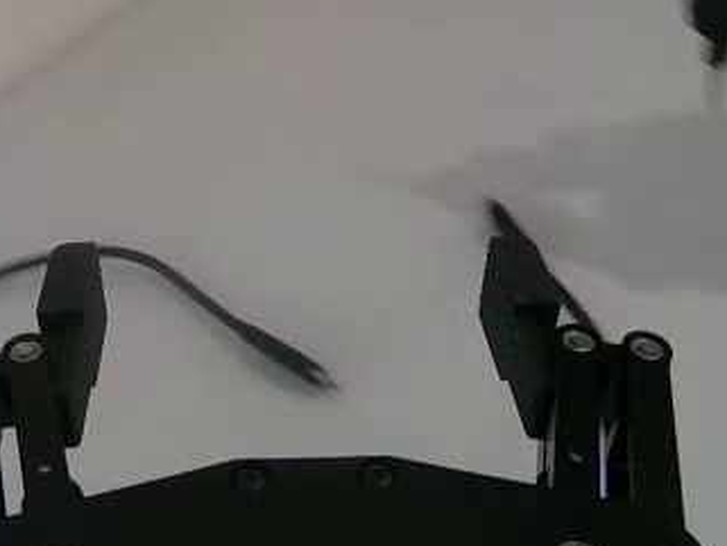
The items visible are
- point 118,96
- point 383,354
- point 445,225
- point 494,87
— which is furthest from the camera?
point 118,96

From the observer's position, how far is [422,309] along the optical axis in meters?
0.334

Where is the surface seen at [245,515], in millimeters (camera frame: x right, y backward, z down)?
(-14, -110, 29)

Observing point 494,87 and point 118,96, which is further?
point 118,96

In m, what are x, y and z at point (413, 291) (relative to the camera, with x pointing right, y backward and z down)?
(0.018, -0.341, 0.006)

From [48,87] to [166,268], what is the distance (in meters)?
0.204

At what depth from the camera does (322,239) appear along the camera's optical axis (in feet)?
1.222

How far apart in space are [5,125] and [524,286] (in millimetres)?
399

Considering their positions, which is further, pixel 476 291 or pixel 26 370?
pixel 476 291

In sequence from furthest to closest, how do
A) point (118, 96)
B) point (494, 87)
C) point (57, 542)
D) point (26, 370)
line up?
point (118, 96) → point (494, 87) → point (26, 370) → point (57, 542)

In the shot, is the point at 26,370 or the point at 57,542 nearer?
the point at 57,542

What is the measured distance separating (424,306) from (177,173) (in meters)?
0.155

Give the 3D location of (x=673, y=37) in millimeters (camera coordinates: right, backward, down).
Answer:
(144, -425, -111)

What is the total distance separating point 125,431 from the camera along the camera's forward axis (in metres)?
0.309

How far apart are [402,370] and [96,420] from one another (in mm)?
109

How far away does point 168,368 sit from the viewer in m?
0.330

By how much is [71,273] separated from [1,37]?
1.295 feet

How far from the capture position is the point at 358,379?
315mm

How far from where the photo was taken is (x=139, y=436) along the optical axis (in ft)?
1.010

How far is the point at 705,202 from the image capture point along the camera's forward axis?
342 mm

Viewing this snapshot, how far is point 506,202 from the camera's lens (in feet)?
1.206

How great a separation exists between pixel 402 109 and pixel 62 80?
0.708 feet

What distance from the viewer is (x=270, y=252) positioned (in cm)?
37.1
